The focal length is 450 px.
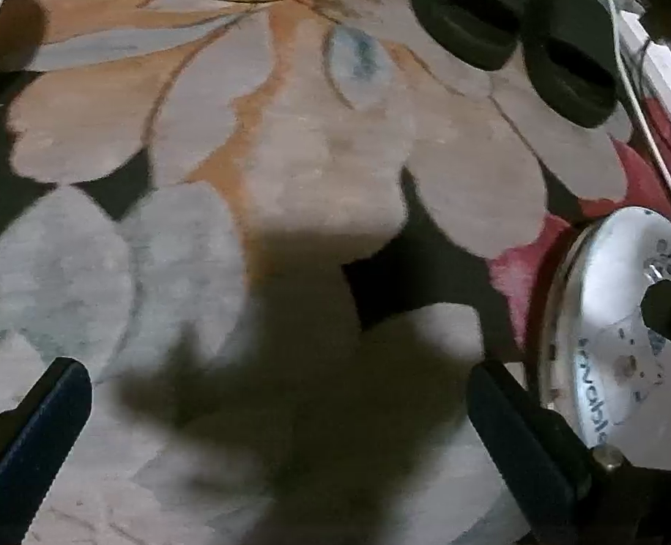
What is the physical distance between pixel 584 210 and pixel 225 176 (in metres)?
0.25

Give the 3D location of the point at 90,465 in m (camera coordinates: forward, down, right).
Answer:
(0.174, 0.093, -0.110)

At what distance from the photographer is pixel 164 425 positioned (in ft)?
0.62

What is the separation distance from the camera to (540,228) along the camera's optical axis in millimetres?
278

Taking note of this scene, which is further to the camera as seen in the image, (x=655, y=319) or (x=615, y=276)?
(x=615, y=276)

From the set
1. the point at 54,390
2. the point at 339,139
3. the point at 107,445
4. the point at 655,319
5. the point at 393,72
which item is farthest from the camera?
the point at 393,72

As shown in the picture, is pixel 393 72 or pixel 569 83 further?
pixel 569 83

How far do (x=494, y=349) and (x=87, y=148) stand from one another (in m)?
0.25

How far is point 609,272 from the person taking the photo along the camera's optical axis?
26.4 centimetres

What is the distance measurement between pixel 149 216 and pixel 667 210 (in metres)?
0.42

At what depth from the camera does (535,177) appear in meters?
0.29

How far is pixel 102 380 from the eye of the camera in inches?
7.30

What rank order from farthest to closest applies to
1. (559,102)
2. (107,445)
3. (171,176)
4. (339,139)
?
(559,102) > (339,139) > (171,176) > (107,445)

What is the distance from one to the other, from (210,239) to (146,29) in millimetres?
150

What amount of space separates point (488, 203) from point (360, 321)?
4.55 inches

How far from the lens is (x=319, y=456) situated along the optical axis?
0.672 ft

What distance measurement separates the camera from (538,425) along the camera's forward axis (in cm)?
8.6

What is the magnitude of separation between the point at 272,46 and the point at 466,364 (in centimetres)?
22.3

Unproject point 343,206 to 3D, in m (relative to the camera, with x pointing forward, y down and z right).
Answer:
(0.241, -0.036, 0.005)

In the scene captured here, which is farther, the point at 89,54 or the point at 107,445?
the point at 89,54

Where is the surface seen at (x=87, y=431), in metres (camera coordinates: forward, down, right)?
(0.177, 0.077, -0.112)

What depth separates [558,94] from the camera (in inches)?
11.84

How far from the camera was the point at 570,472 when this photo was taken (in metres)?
0.07
